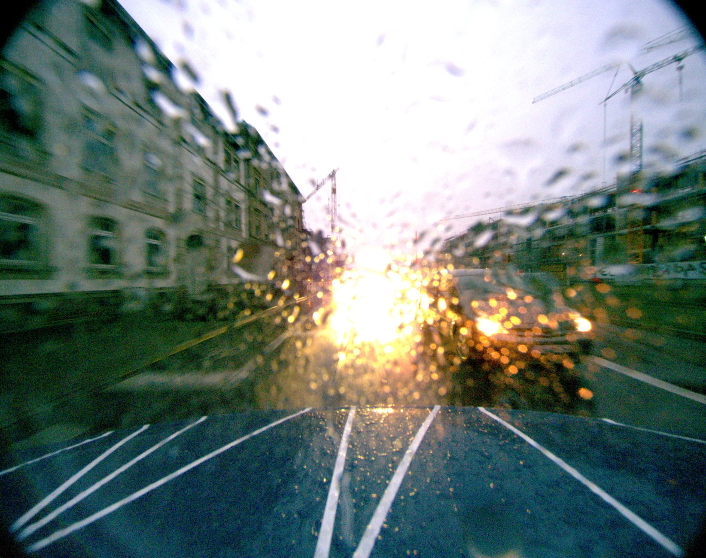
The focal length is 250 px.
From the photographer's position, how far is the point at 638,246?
41.0 m

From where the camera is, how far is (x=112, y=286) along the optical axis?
9844 mm

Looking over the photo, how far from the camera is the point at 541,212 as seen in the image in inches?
2474

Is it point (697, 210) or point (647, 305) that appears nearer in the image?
point (647, 305)

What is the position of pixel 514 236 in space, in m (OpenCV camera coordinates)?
(47.91, -13.43, 74.19)

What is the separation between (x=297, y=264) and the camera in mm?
38052

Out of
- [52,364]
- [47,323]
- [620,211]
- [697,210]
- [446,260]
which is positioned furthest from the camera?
[620,211]

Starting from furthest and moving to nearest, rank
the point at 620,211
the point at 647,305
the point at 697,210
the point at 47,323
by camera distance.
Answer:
the point at 620,211 → the point at 697,210 → the point at 647,305 → the point at 47,323

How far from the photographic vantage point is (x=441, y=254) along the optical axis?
31.4 meters

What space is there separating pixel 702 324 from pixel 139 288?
19.5 m

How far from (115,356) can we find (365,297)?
11.3 metres

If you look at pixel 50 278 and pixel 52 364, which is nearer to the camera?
pixel 52 364

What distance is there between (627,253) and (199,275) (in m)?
57.9

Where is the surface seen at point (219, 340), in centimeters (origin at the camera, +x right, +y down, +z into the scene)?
(-382, 166, 700)

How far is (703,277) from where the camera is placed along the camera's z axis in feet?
92.0

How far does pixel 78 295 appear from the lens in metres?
8.66

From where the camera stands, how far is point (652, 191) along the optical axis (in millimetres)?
38818

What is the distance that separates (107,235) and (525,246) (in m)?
82.8

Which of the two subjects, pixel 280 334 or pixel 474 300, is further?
pixel 280 334

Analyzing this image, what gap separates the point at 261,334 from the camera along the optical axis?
756cm

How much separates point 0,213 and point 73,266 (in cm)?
211

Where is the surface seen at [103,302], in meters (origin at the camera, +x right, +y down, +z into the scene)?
(-9.74, 0.79, 9.61)

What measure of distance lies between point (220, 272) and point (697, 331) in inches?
823
